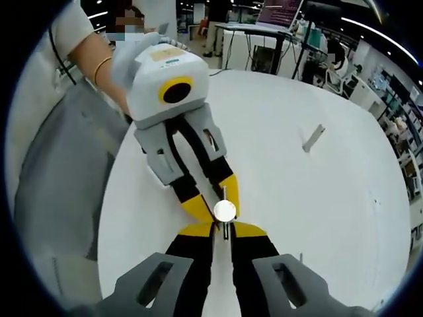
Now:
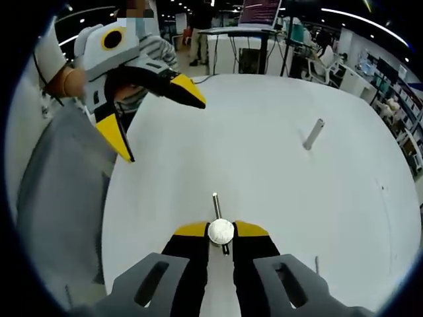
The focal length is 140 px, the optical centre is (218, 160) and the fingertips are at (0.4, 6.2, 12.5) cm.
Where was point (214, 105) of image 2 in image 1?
[224, 98]
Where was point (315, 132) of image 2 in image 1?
[315, 137]
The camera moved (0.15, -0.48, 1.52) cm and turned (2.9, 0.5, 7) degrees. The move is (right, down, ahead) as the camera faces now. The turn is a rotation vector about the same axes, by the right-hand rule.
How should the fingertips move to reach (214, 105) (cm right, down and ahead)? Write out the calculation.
Same point in image 1: (224, 98)
Lens distortion: small
Corrected for the turn = (224, 98) rotated by (-2.9, -0.5, -7) degrees = (216, 106)
Shift in x = 216 - 214 = 2 px, too small to triangulate
Depth by eye ≈ 29.2 cm
Right of the camera ≈ -1.0 cm
Down from the camera ≈ -12.1 cm
Offset = (right, down, depth) - fingertips = (-1.0, -12.1, 29.2) - (0.4, 6.2, 12.5) = (-1.4, -18.3, 16.7) cm
If I closed now, would that point be between the fingertips? no
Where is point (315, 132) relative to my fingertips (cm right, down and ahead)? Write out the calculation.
Same point in image 1: (315, 137)
Lens distortion: too large to triangulate
Depth by eye ≈ 18.6 cm
Right of the camera ≈ 15.9 cm
Down from the camera ≈ -4.6 cm
Offset = (right, down, depth) - fingertips = (15.9, -4.6, 18.6) - (0.4, 6.2, 12.5) = (15.5, -10.8, 6.1) cm
If I closed now, would that point be between the fingertips? no
